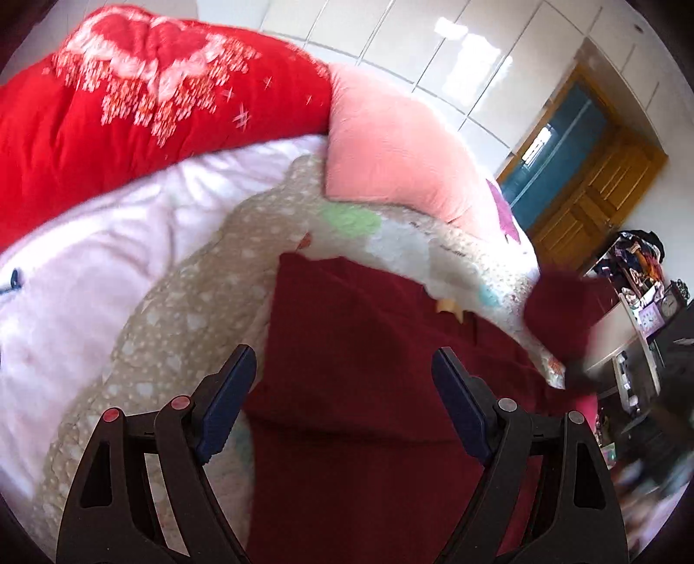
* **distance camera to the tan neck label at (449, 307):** 12 in.
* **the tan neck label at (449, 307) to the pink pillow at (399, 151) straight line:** 9 in.
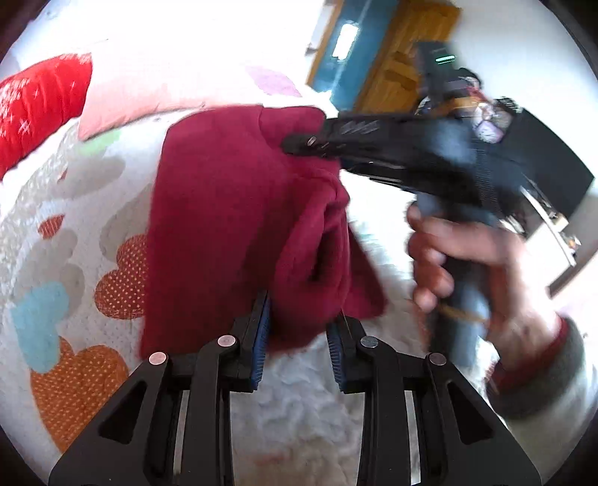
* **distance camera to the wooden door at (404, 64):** 65 in.
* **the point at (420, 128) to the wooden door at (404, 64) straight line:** 104 in.
